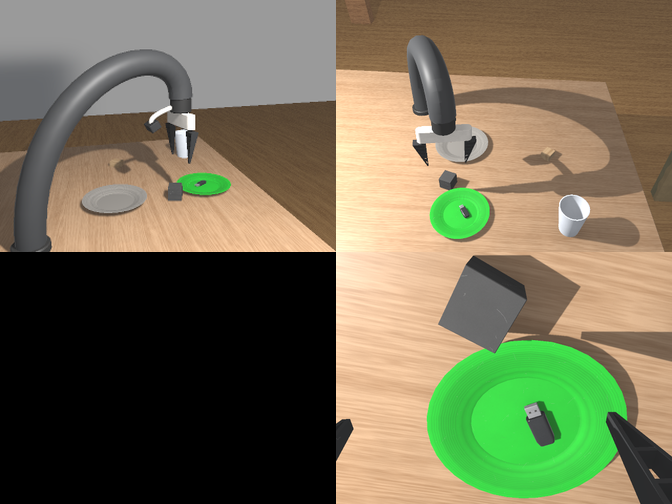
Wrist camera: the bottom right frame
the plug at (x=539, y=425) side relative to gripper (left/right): right
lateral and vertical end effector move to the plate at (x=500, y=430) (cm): right by 0.9, down by 10.8
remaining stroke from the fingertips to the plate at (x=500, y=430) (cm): 11.7
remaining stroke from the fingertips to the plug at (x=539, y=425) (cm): 10.7
